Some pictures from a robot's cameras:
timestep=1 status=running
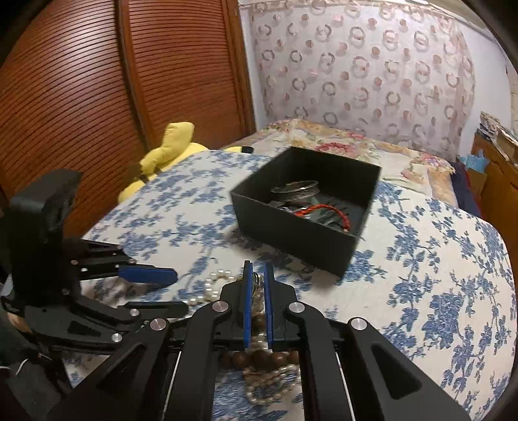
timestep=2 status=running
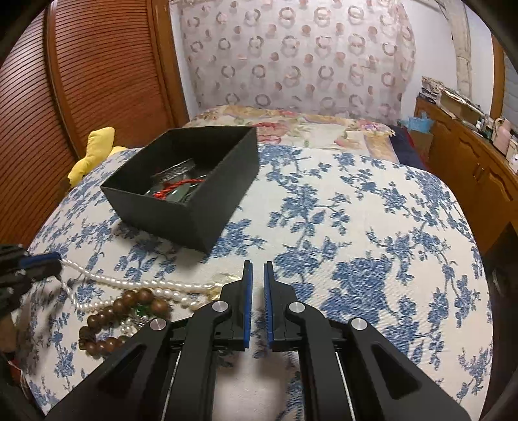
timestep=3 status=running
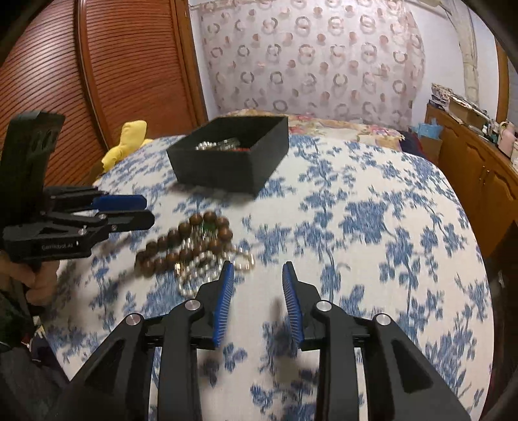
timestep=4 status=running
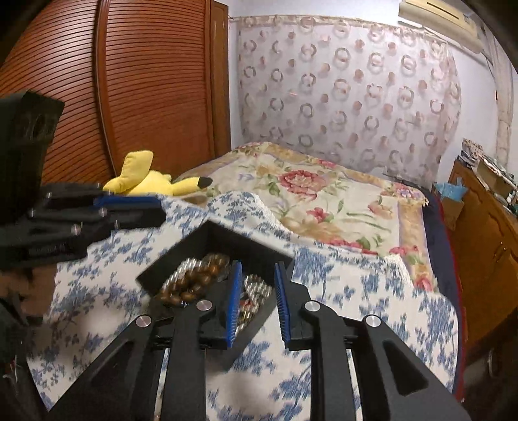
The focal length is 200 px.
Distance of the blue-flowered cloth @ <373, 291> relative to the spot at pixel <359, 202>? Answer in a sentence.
Between the spot at pixel <359, 202> and the blue-flowered cloth @ <373, 291>, the distance is 790 millimeters.
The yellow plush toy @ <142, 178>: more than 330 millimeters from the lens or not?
yes
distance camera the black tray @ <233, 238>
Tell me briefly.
The black tray @ <233, 238> is at a depth of 244 millimeters.
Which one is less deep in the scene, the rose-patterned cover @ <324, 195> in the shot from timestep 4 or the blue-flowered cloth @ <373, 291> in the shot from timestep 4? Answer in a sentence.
The nearer to the camera, of the rose-patterned cover @ <324, 195> in the shot from timestep 4 and the blue-flowered cloth @ <373, 291> in the shot from timestep 4, is the blue-flowered cloth.
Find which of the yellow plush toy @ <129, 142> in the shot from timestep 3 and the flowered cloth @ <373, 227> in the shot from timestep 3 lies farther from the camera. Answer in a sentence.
Depth comparison of the yellow plush toy @ <129, 142> in the shot from timestep 3 and the flowered cloth @ <373, 227> in the shot from timestep 3: the farther is the yellow plush toy.
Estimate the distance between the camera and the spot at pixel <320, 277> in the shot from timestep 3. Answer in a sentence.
The image puts the spot at pixel <320, 277> in the shot from timestep 3 at a depth of 147 millimeters.
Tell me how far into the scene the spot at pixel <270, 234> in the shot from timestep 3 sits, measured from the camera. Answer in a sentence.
The distance from the camera to the spot at pixel <270, 234> in the shot from timestep 3 is 185 millimeters.
